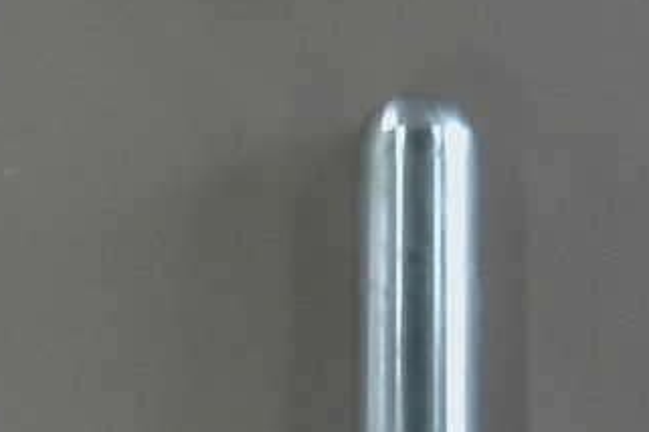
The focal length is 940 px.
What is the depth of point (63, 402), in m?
0.20
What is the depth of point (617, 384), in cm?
19.1
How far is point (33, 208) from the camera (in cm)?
19.7
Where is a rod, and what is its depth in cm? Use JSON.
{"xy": [415, 372], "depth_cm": 17.8}
